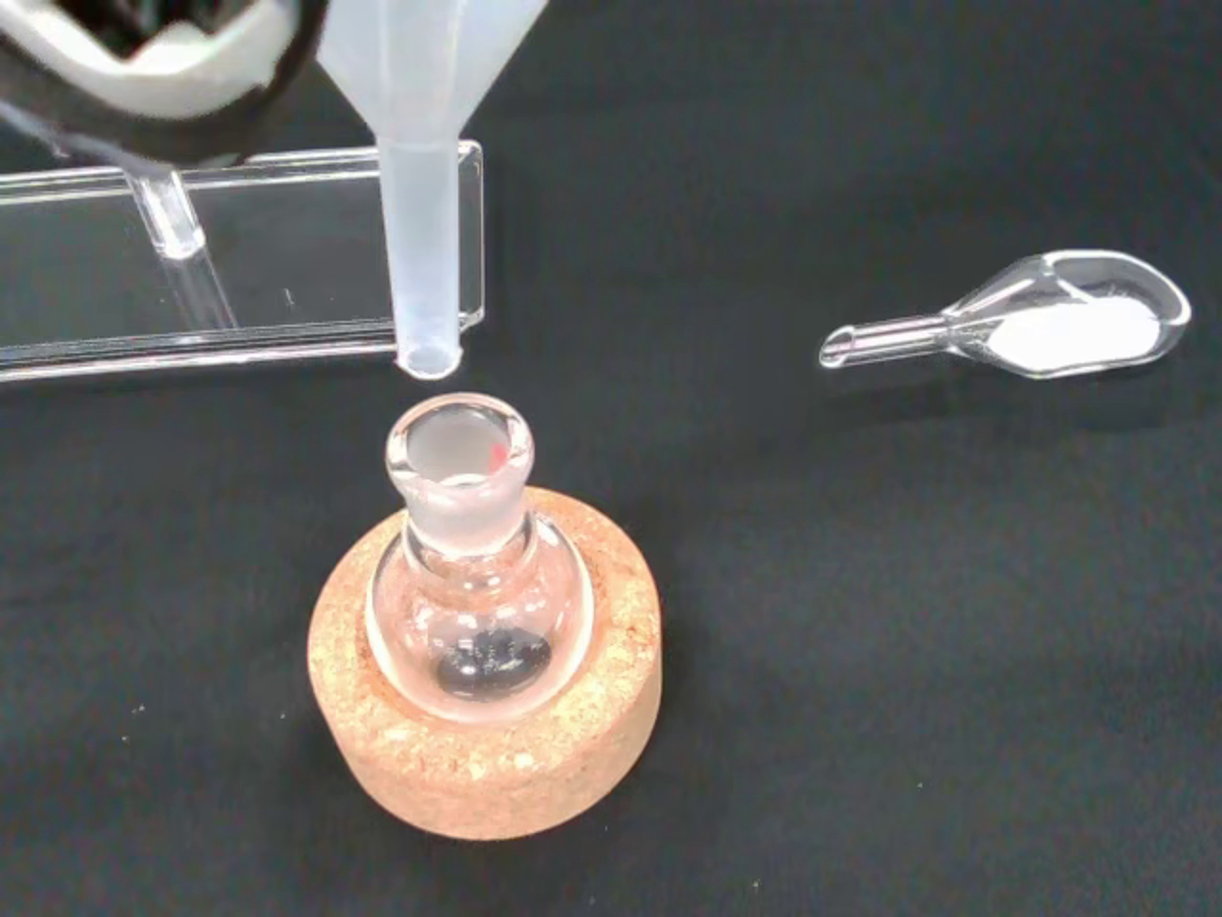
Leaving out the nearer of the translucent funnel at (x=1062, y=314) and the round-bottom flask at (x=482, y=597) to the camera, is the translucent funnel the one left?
Yes
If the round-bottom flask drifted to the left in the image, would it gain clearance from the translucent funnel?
Yes
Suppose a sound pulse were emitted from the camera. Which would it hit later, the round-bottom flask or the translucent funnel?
The translucent funnel
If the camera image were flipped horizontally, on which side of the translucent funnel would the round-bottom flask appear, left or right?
Right
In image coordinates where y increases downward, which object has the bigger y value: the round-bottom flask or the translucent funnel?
The round-bottom flask
